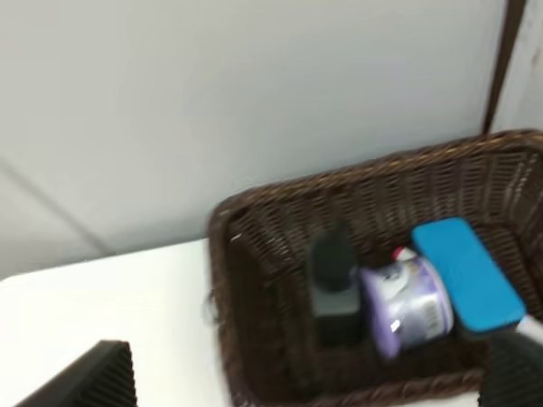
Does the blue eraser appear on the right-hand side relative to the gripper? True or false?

True.

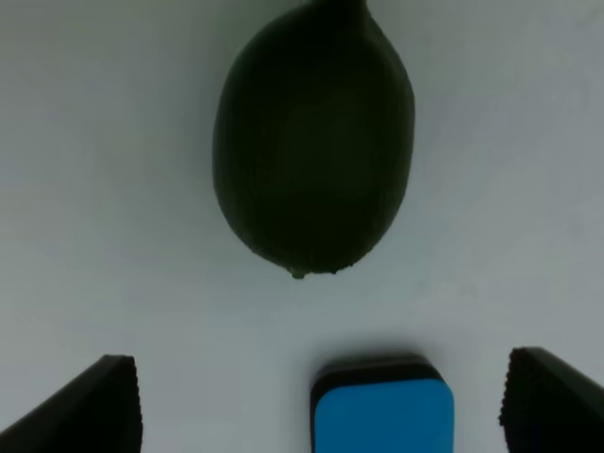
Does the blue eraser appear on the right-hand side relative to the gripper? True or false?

True.

